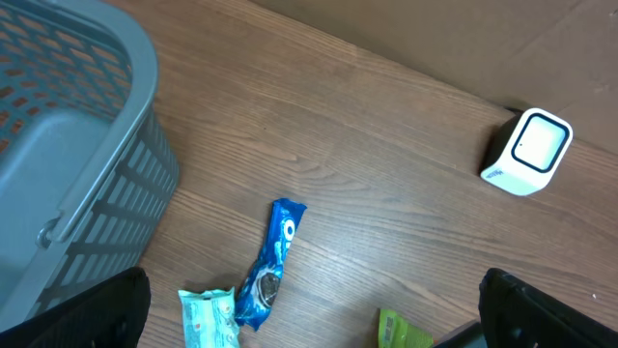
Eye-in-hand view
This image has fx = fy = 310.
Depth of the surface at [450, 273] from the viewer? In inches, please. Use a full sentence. In camera coordinates, the surface at [450, 273] has a depth of 19.9 inches.
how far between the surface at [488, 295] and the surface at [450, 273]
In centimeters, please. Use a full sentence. Going straight from the surface at [488, 295] to the surface at [450, 273] covers 47.6 centimeters.
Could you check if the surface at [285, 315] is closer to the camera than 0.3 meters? No.
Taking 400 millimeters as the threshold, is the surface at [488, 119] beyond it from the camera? Yes.
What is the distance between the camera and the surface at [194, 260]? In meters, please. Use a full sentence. The surface at [194, 260] has a depth from the camera of 0.465 meters.
